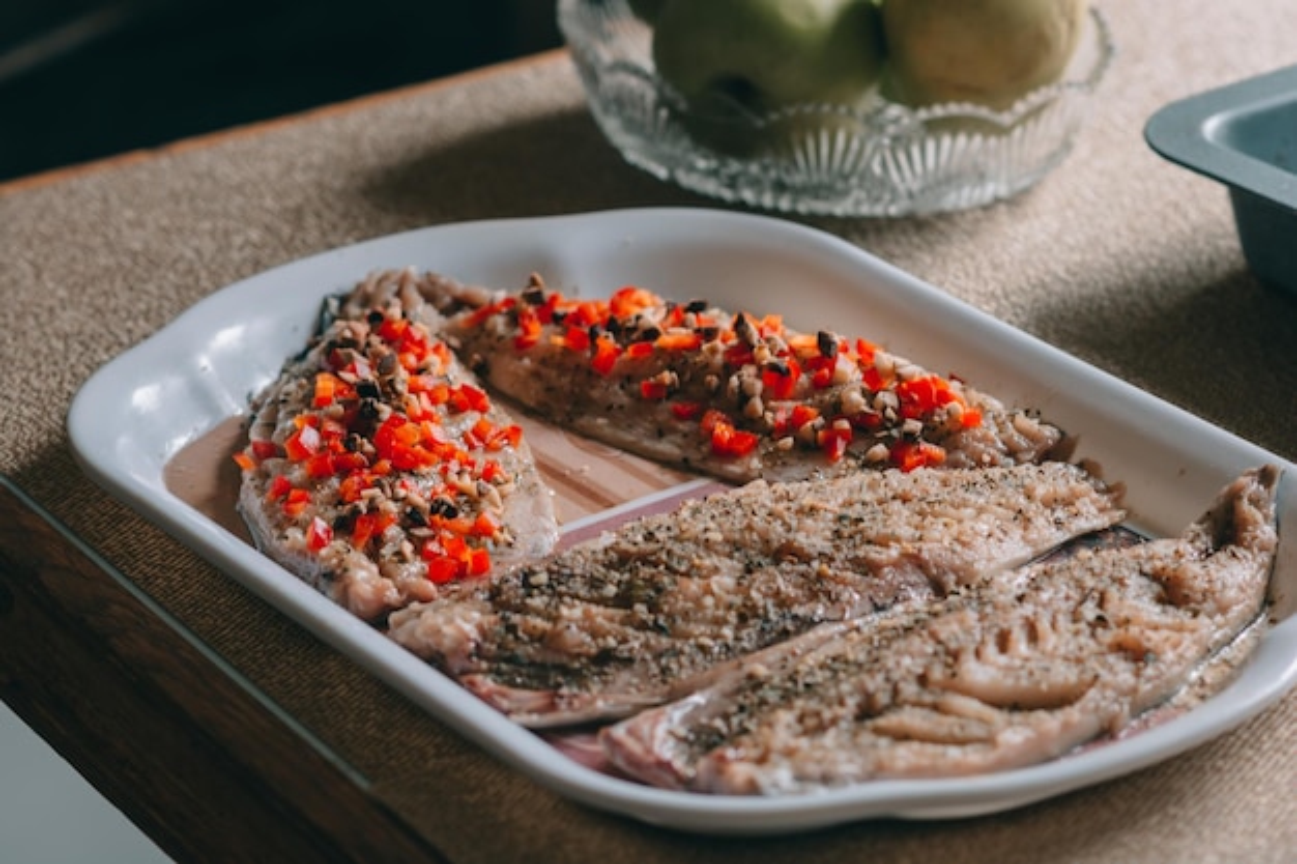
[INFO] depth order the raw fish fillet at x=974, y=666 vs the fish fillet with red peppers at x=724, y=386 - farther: fish fillet with red peppers
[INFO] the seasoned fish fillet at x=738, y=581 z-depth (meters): 0.726
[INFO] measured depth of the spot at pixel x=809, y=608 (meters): 0.723
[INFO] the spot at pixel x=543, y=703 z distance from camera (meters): 0.692
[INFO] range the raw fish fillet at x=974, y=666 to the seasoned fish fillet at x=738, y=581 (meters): 0.080
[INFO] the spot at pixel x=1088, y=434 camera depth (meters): 0.802
